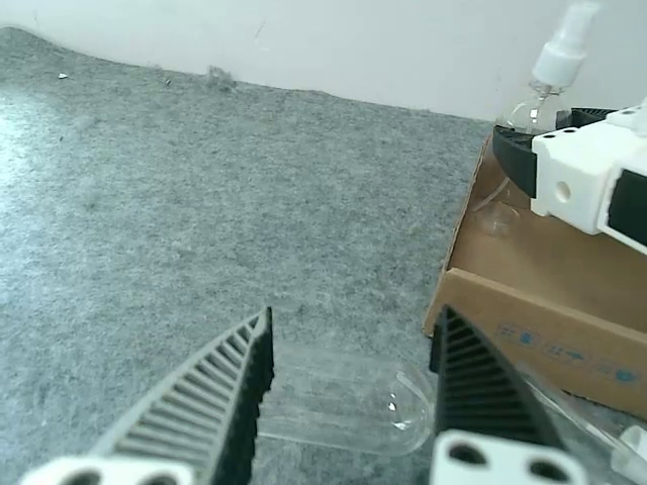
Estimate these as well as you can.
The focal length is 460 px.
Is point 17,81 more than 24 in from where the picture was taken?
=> No.
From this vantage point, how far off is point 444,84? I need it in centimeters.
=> 43.9
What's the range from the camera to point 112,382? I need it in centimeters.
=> 23.0
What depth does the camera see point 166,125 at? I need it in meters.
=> 0.409
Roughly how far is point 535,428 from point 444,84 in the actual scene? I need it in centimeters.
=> 41.3
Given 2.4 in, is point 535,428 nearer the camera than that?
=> No.
